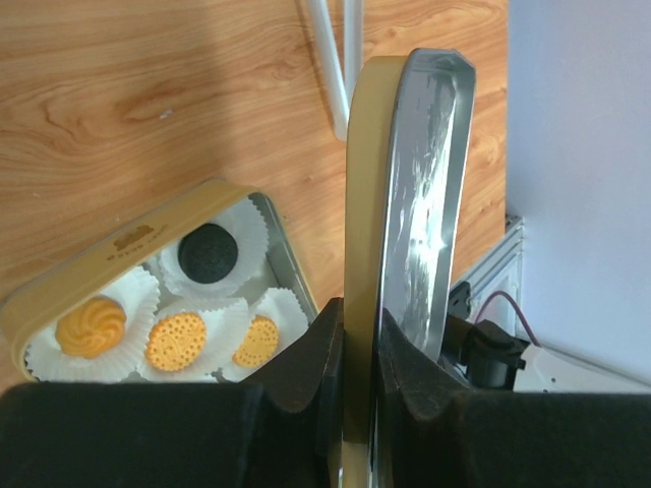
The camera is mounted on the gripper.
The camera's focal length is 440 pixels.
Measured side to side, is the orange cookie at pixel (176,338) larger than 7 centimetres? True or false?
false

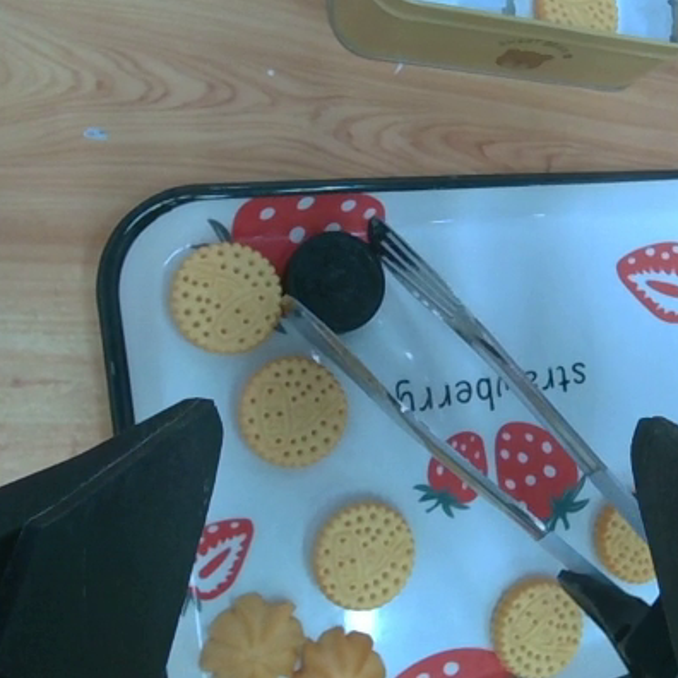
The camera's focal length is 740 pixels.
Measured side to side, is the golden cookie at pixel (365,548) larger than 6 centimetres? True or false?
false

